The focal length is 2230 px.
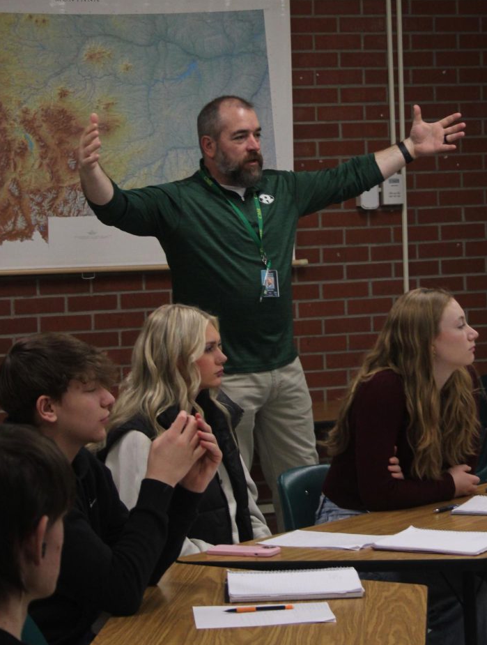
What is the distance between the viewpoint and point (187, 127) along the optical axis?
9760mm

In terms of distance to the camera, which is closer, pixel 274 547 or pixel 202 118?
pixel 274 547

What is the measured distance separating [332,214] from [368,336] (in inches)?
23.4

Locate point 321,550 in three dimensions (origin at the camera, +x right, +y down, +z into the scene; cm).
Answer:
(18, 53, 519)

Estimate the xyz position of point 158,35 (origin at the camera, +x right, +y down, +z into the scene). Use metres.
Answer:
(-0.37, -1.24, 9.70)

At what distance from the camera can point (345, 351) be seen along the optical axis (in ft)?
33.7

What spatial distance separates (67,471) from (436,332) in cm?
411

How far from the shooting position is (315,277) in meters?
10.2

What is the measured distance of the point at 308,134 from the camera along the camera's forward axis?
33.1 ft

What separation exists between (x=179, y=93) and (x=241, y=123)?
1419 mm

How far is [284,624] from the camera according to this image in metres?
4.05

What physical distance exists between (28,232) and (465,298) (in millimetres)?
2285

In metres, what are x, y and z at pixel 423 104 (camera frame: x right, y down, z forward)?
(0.84, -1.01, 10.38)

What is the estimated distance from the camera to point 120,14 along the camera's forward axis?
9.60 metres

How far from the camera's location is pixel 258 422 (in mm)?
8880

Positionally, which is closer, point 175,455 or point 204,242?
point 175,455

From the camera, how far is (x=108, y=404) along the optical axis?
454 cm

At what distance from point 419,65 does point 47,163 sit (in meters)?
1.94

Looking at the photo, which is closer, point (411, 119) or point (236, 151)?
point (236, 151)

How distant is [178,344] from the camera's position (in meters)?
5.91

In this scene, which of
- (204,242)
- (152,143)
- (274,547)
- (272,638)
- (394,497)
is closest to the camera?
(272,638)

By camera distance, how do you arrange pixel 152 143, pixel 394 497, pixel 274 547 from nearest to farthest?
pixel 274 547, pixel 394 497, pixel 152 143

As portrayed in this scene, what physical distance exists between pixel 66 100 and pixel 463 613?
4.54 metres
